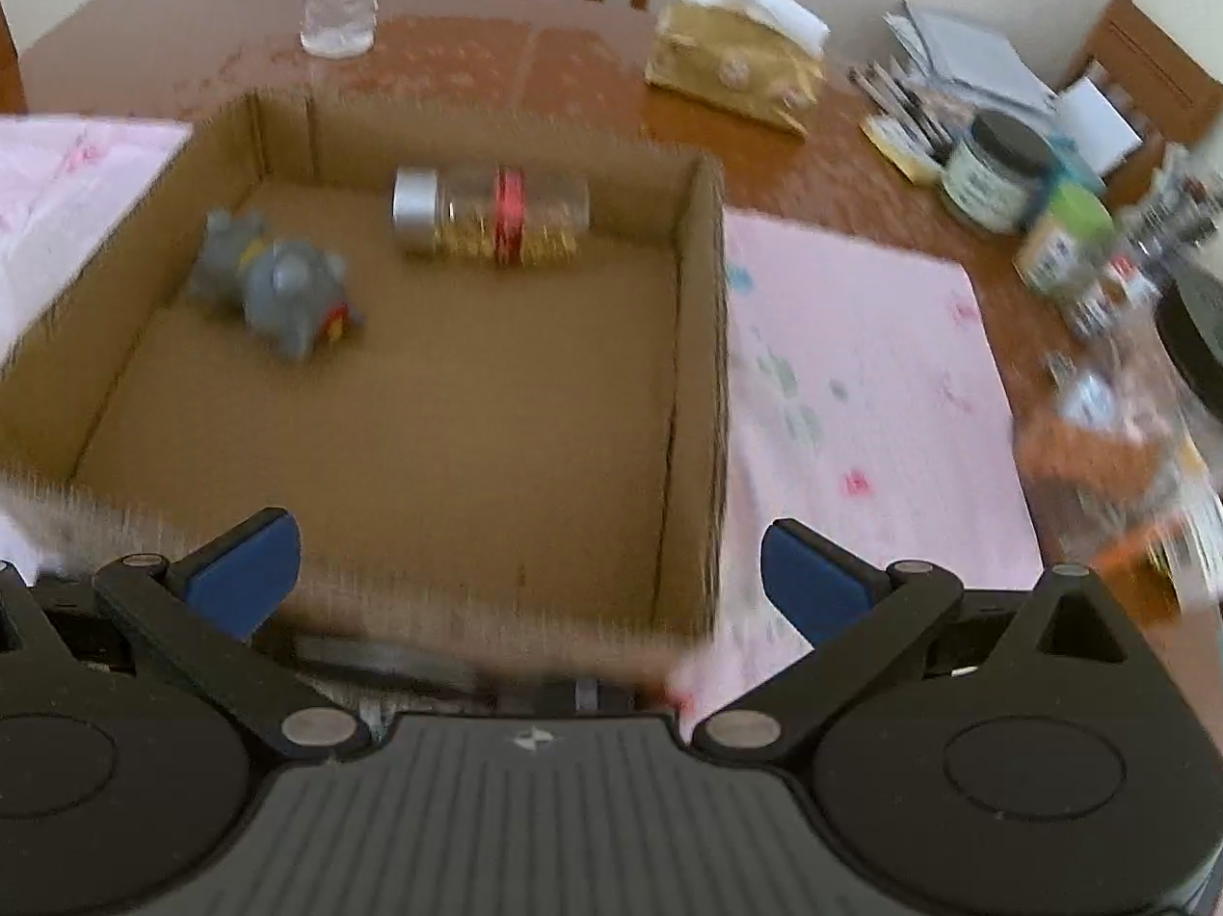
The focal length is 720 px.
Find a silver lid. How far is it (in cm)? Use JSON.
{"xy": [416, 210], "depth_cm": 32.0}
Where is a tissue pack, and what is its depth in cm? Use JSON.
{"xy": [736, 64], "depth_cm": 47.6}
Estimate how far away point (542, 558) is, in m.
0.254
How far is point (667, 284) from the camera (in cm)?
35.5
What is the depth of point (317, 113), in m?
0.346
